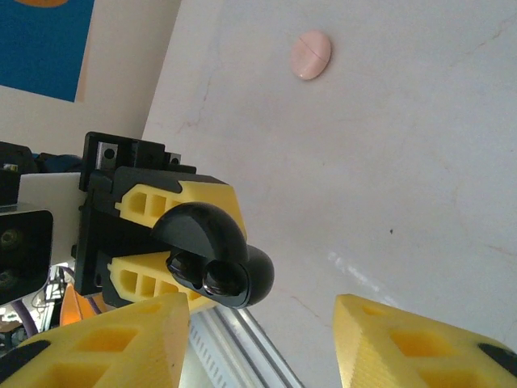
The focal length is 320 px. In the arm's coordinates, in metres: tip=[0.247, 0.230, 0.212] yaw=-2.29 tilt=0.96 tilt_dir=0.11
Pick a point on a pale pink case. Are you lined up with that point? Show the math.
Pale pink case: at (311, 55)
Where the gripper would land if it went straight down: (458, 263)
Gap right in the image ≈ -0.114 m
Gap up in the image ≈ 0.203 m
Image right, in the arm's axes = (cos(yaw), sin(yaw)) = (cos(-2.29), sin(-2.29)) = (-0.659, -0.752)
Image up, in the arm's axes = (-sin(yaw), cos(yaw)) = (0.752, -0.659)
Move = gap right × image right + gap up × image up = -0.114 × (-0.659, -0.752) + 0.203 × (0.752, -0.659) = (0.228, -0.048) m
Target = tip + move = (0.247, 0.230) + (0.228, -0.048) = (0.475, 0.182) m
Distance to move = √(0.228² + (-0.048)²) = 0.233 m
Lined up (within 0.02 m)? 0.233 ≥ 0.02, so no
